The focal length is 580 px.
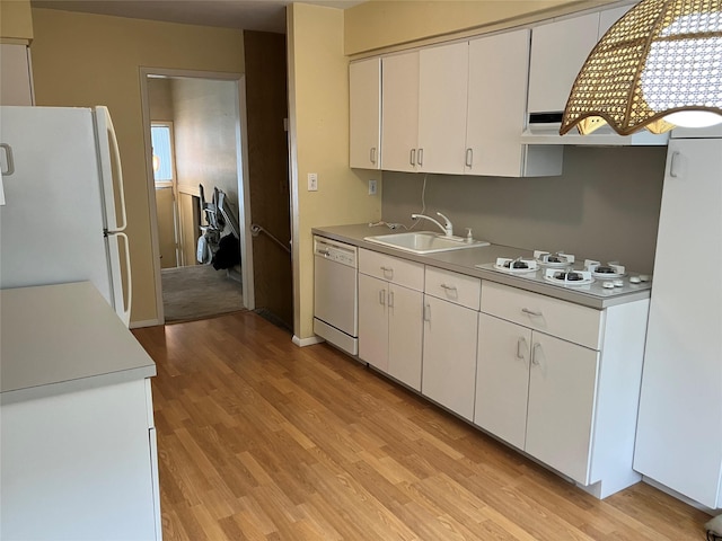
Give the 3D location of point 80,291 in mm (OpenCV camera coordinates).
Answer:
(-1117, 83, 2303)

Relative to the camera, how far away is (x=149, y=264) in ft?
15.8

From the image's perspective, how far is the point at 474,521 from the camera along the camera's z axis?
236cm

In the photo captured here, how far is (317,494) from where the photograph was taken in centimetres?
255

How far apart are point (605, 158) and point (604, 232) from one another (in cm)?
37

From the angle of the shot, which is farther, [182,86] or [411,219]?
[182,86]

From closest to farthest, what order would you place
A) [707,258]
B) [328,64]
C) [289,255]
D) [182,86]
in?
1. [707,258]
2. [328,64]
3. [289,255]
4. [182,86]

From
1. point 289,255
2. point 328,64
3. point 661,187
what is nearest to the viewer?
point 661,187

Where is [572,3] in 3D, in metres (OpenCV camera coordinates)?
(0.97, -1.22, 2.64)

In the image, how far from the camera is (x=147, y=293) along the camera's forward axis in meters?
4.86

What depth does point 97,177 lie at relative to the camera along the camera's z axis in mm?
2520

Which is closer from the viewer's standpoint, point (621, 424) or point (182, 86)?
point (621, 424)

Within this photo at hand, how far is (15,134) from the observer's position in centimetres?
234

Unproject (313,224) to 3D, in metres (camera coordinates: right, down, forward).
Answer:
(-0.36, -0.34, 4.31)

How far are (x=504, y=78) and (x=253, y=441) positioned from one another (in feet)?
7.56

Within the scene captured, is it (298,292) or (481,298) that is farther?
(298,292)

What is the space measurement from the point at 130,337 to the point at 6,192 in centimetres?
110

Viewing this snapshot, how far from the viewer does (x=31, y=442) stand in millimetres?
1409

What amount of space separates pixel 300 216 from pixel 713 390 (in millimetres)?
2823

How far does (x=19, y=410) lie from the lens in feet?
4.55

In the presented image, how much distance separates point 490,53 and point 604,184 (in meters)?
0.92

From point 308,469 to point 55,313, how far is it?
4.48ft

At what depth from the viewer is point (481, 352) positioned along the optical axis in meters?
2.90
